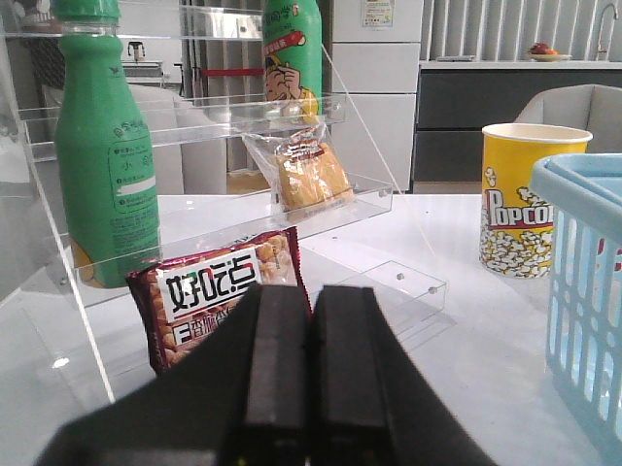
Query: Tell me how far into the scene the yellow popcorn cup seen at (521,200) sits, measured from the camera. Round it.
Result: About 56 centimeters from the camera.
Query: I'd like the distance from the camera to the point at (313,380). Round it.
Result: Its depth is about 8 centimeters.
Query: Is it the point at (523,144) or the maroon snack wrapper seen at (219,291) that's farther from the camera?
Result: I think the point at (523,144).
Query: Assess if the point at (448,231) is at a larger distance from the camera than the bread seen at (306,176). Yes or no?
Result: Yes
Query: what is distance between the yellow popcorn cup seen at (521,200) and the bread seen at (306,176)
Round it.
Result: I get 27 centimeters.
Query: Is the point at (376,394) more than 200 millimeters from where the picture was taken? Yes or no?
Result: No
